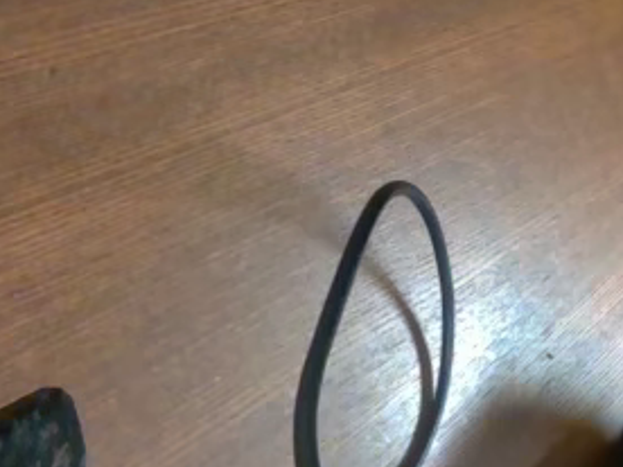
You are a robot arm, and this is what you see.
Looking at this photo, what's the depth of the spot at (177, 402)? Answer in a sentence.
The spot at (177, 402) has a depth from the camera of 28.8 cm.
distance camera the spot at (240, 456)
Answer in a sentence.
Judging by eye, the spot at (240, 456) is 29.7 cm from the camera.
What's the range from the camera to the spot at (321, 260)? Answer in a sentence.
The picture puts the spot at (321, 260) at a depth of 32.1 cm.
